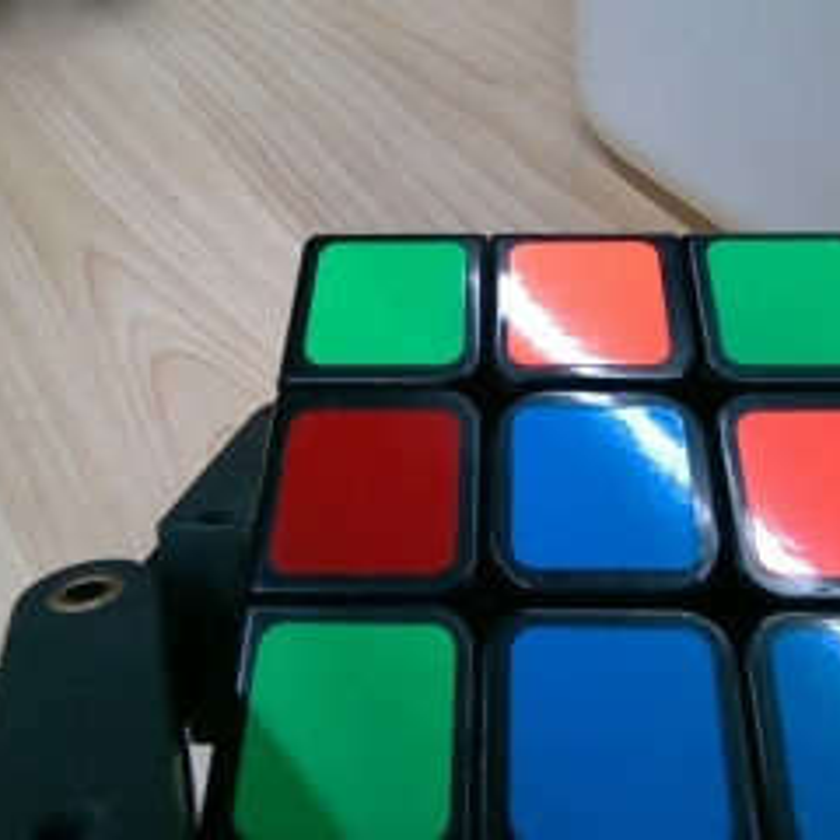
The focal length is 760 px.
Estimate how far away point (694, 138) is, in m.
0.174
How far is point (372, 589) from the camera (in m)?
0.063
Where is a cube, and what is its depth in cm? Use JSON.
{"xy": [596, 526], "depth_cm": 6.6}
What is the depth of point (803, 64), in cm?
13.9
